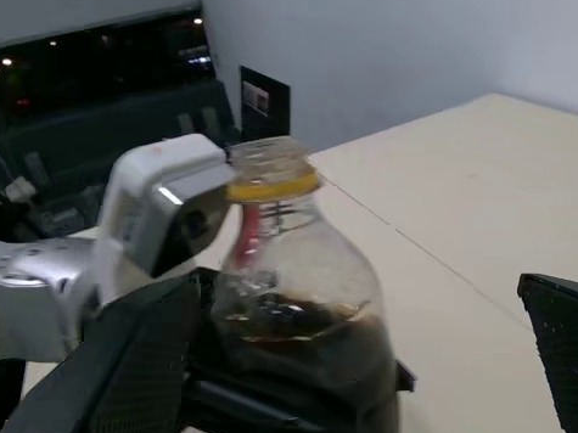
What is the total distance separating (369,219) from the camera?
55.2cm

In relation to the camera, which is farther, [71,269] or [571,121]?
[571,121]

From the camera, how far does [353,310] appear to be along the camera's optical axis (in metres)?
0.151

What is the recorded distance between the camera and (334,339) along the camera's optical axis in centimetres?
14.8

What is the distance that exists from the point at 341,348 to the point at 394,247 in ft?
1.159

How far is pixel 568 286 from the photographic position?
0.084m

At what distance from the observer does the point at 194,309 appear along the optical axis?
0.098m

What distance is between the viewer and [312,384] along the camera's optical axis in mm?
149

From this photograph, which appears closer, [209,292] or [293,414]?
[293,414]

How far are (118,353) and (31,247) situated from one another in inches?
8.13

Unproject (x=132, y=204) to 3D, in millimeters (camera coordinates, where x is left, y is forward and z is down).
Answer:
(51, 160, -3)

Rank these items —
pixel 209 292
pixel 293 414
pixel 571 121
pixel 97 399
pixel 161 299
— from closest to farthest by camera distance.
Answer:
pixel 97 399, pixel 161 299, pixel 293 414, pixel 209 292, pixel 571 121

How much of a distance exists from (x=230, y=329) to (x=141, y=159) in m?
0.063

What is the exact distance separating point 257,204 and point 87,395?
10.0 centimetres

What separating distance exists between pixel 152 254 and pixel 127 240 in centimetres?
1.1

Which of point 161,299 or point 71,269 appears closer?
point 161,299

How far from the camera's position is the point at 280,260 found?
0.510 ft

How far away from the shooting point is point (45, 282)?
219mm

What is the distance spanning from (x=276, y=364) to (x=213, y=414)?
0.094ft

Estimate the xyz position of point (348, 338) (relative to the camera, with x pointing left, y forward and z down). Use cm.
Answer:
(-1.9, 14.9, 3.9)

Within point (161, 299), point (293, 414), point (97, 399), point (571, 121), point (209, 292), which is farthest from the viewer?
point (571, 121)

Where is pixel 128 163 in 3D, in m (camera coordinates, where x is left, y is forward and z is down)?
(0.052, 0.159, -0.017)

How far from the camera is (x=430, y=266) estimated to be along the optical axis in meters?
0.448
